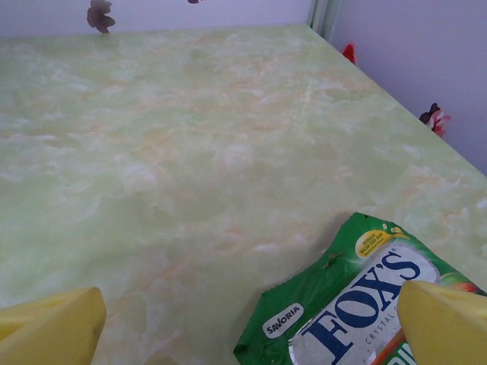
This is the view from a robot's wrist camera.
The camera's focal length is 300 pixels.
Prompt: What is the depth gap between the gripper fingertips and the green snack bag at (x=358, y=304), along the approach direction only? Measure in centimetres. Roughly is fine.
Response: 4 cm.

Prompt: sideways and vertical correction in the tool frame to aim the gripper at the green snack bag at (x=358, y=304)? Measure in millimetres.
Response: Right by 55 mm, down by 46 mm.

